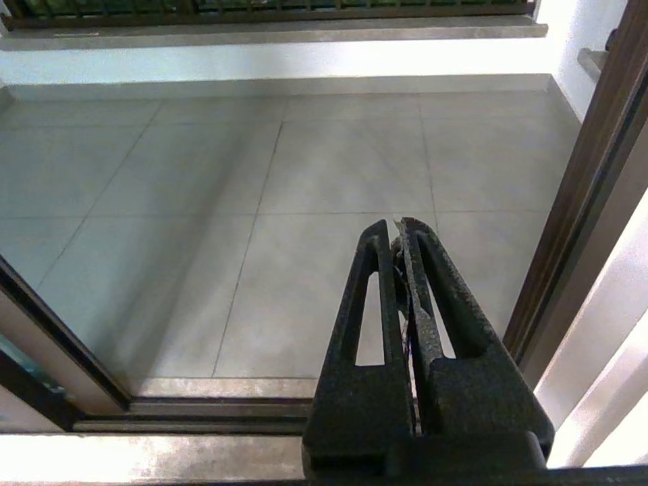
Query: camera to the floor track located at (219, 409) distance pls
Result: 1.04 m.
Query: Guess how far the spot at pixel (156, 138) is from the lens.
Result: 1.87 m.
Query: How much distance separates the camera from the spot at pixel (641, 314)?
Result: 0.44 m.
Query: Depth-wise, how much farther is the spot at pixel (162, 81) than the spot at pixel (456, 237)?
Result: 0.77 m.
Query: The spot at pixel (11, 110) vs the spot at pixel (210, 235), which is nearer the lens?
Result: The spot at pixel (210, 235).
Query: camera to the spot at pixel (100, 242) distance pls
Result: 1.49 m.
